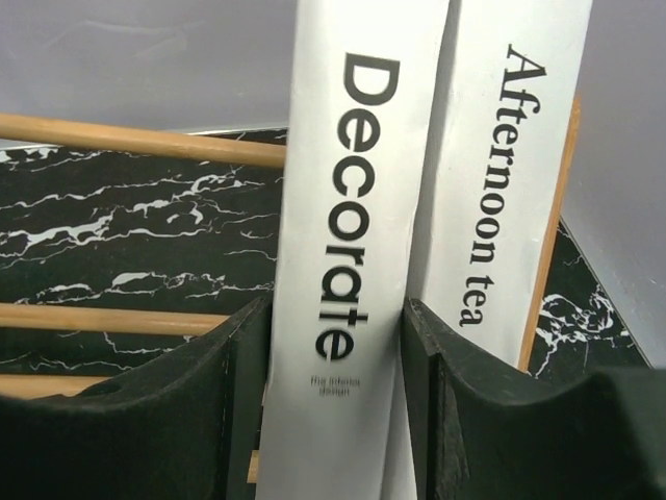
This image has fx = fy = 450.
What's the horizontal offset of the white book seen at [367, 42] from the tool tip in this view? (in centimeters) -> That's 1.1 centimeters right.
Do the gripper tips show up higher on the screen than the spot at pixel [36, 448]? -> Yes.
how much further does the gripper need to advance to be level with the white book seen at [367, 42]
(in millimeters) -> About 40 millimeters.
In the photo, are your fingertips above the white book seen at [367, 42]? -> No.
